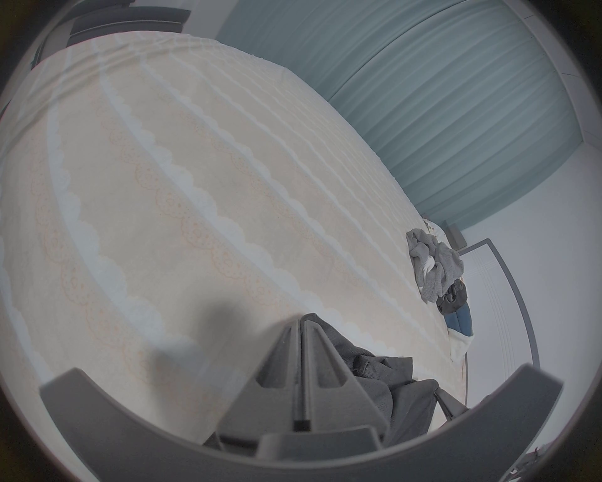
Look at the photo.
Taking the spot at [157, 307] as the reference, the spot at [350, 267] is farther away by 11.8 centimeters.
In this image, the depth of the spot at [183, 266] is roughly 8.3 centimeters.
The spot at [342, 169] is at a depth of 31.3 centimeters.
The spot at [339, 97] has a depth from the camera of 103.2 centimeters.
